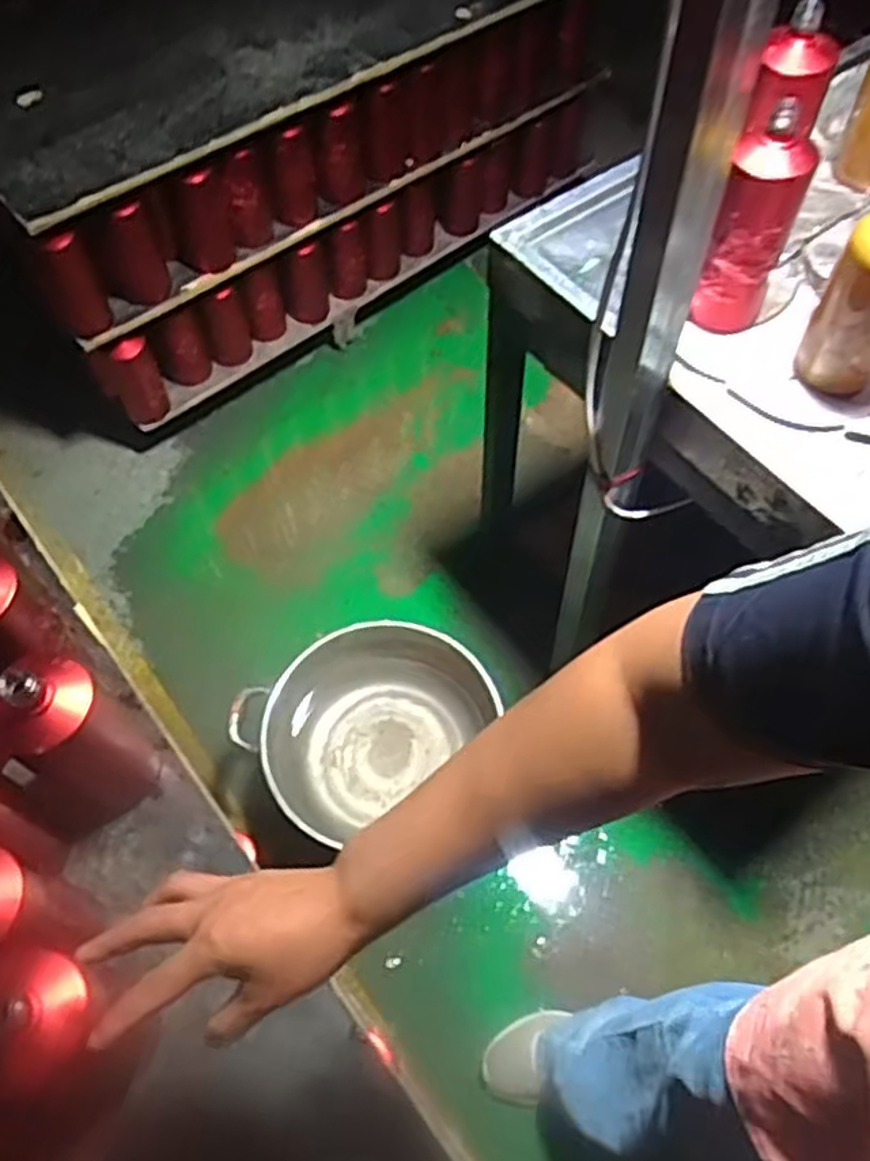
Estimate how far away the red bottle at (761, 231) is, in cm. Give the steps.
Edge pixels: (794, 97), (704, 330)
True span ≈ 24.0 cm
Span in the image = √((794 - 704)² + (330 - 97)²) = 250 px
Focal length ≈ 860 px
Distance from the camera = focal length × true span / span in the image = 860 × 24.0 / 250 = 82.6 cm
